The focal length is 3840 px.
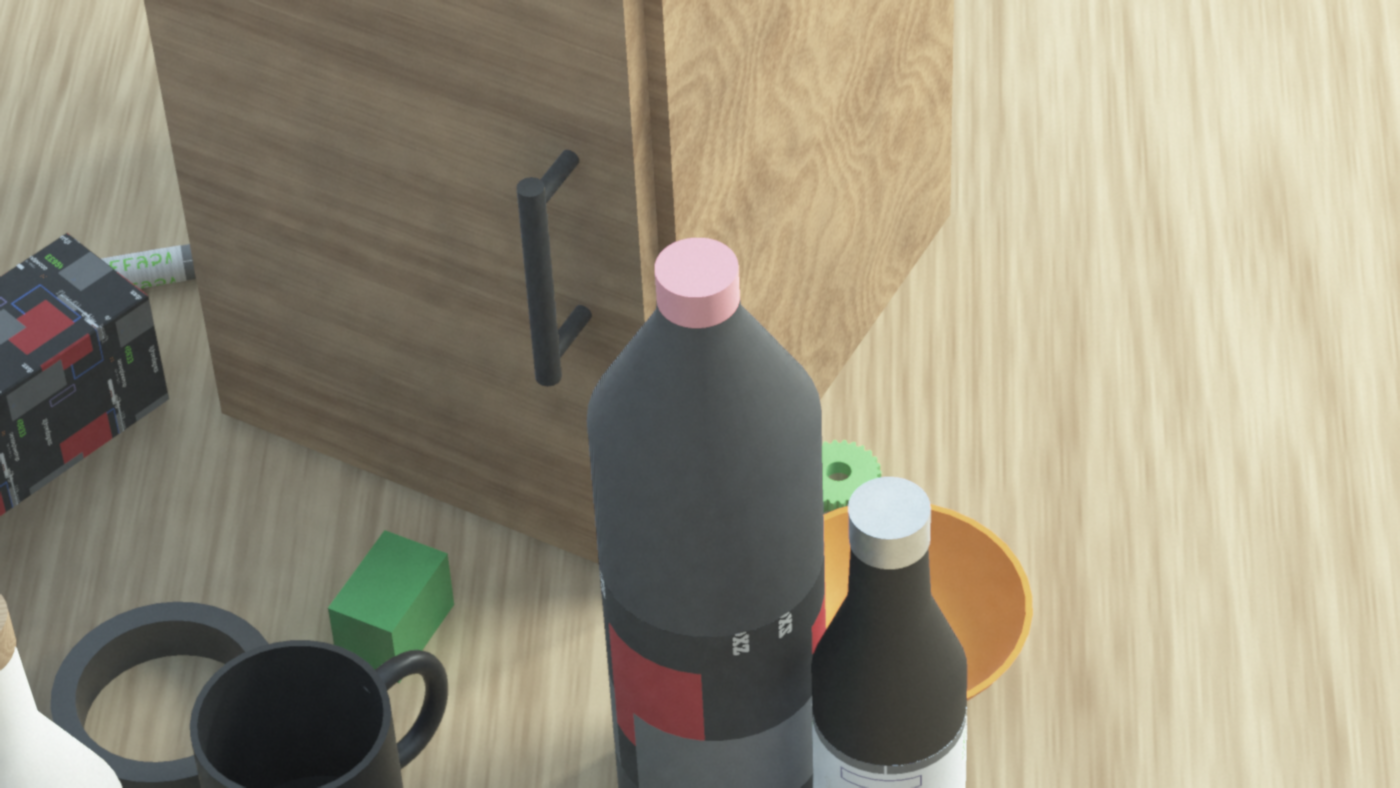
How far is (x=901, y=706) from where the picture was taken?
1.45 m

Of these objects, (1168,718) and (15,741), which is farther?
(1168,718)

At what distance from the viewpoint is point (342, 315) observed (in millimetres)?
1656

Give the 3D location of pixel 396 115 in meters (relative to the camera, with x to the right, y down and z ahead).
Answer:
(-0.122, -0.112, 1.542)

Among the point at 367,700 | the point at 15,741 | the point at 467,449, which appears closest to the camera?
the point at 15,741

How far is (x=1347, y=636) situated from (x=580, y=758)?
334 millimetres

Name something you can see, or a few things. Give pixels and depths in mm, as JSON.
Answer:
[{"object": "block", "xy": [392, 600], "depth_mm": 1637}, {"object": "bottle", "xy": [889, 657], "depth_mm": 1436}]

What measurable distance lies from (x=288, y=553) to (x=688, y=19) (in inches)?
14.38

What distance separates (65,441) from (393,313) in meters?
0.19

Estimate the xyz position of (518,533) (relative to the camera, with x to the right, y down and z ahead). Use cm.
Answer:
(-8.1, 6.2, 170.6)

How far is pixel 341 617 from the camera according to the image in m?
1.64

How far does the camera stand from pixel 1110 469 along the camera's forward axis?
5.640 ft

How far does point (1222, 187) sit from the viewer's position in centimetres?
183.8

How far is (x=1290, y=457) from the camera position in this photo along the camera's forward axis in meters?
1.72

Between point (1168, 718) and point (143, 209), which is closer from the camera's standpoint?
point (1168, 718)

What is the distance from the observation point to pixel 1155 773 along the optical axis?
1604 millimetres

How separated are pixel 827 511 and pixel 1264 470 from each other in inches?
7.73

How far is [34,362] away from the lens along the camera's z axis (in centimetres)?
169.1
